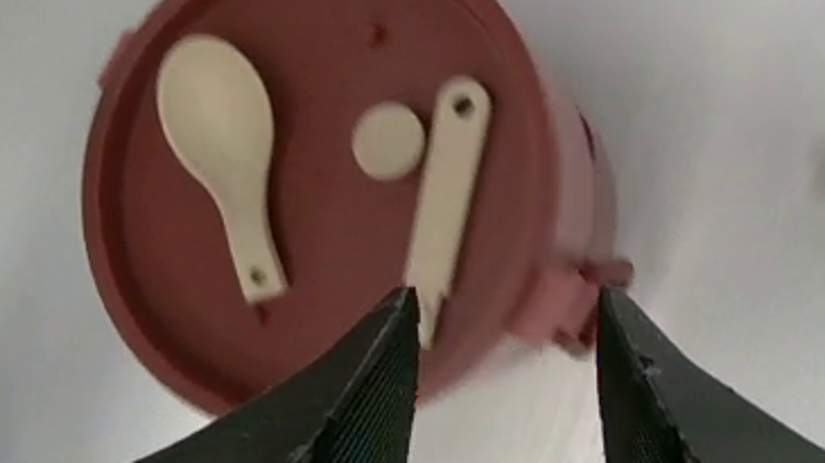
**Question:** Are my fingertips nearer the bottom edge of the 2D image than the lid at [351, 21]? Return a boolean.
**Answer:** True

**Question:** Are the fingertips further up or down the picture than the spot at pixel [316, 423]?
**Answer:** Up

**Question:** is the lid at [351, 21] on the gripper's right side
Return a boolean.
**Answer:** False

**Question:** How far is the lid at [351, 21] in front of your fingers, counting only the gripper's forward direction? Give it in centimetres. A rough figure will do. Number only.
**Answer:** 12

